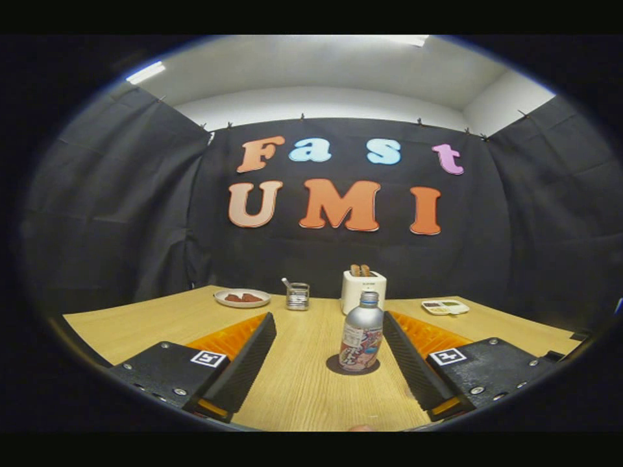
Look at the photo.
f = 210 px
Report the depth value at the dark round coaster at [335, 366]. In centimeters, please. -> 28.2
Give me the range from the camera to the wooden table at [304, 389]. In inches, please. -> 8.2
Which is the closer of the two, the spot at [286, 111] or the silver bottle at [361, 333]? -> silver bottle at [361, 333]
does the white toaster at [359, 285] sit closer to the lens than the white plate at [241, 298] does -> yes
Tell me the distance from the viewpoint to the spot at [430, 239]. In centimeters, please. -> 78.2
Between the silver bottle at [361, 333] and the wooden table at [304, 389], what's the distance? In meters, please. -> 0.122
